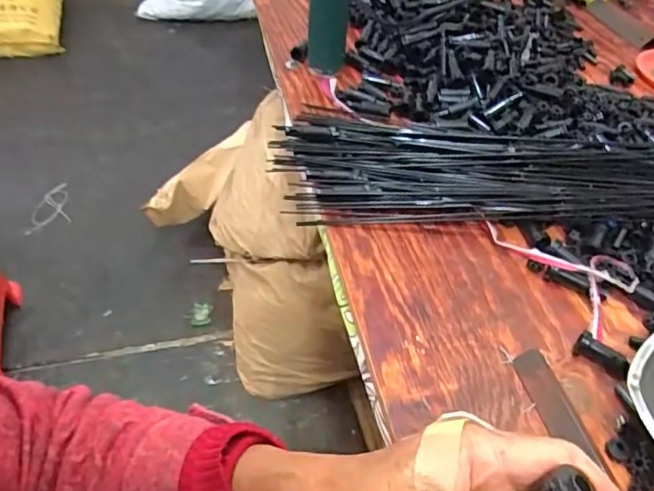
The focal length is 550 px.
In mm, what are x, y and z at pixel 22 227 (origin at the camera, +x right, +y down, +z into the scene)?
(-909, -61, 1694)

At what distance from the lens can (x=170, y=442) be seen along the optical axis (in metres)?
0.32

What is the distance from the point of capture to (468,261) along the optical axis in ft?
2.04

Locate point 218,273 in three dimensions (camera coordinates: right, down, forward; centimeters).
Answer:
(-30.3, 7.4, 156.7)

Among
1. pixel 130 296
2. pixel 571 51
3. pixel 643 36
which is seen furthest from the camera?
pixel 130 296

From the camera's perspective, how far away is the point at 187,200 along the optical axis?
1516mm

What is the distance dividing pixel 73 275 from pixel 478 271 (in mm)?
1388

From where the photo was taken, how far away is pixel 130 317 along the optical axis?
61.34 inches

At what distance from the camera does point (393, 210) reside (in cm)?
64.7

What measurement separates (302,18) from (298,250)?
453 millimetres

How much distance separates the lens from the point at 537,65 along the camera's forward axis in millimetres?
855

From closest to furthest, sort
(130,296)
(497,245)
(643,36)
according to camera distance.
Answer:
(497,245) → (643,36) → (130,296)

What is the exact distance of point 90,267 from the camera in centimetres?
166.9

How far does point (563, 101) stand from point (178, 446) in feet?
2.37

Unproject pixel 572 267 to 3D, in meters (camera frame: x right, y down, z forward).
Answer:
(0.266, 0.023, 0.580)

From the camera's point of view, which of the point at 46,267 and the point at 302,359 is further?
the point at 46,267

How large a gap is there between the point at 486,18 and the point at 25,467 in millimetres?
932

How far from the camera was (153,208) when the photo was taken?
59.32 inches

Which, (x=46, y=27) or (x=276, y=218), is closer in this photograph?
(x=276, y=218)

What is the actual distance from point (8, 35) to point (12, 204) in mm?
1073

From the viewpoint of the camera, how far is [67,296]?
1635 mm

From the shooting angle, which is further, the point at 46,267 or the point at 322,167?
the point at 46,267

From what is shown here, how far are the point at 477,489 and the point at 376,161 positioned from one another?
0.50 metres
